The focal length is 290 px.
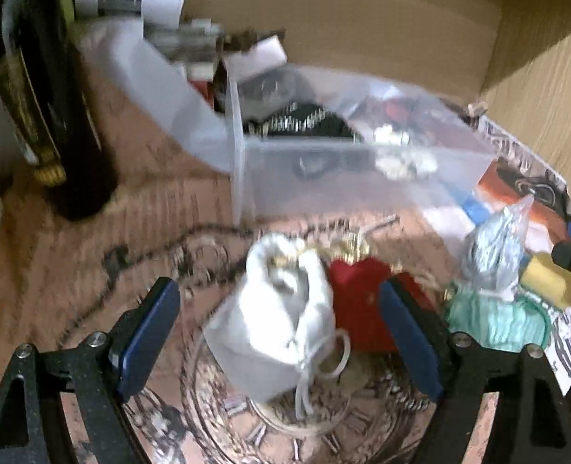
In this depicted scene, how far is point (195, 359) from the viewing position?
0.482 ft

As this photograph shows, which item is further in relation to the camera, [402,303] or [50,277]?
[50,277]

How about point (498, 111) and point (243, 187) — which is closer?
point (243, 187)

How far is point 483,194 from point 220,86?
348mm

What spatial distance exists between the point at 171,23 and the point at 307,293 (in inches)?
10.37

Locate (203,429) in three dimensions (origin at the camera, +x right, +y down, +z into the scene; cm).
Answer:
(-4.1, 10.4, 11.8)

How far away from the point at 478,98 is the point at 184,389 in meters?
0.66

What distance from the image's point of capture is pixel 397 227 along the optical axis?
23.9cm

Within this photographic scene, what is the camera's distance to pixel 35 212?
0.644 feet

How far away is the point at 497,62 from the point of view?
0.36 meters

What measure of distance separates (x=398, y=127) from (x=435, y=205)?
0.552 ft

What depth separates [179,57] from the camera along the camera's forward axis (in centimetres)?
23.3

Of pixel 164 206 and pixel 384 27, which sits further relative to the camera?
pixel 384 27

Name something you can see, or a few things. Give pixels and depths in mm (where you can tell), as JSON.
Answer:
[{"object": "black chained scrunchie", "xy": [303, 125], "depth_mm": 231}, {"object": "dark wine bottle", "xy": [42, 90]}, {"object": "floral scrunchie", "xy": [405, 160], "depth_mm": 202}, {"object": "silver bag", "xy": [493, 253], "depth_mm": 189}, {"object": "clear plastic bin", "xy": [354, 174]}, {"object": "red pouch", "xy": [361, 304], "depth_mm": 150}]

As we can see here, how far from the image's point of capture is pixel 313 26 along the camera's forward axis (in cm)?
32.8

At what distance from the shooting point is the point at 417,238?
23.3cm

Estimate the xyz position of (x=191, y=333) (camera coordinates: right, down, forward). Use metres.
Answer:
(-0.055, 0.062, 0.158)

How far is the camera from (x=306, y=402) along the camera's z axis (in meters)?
0.13
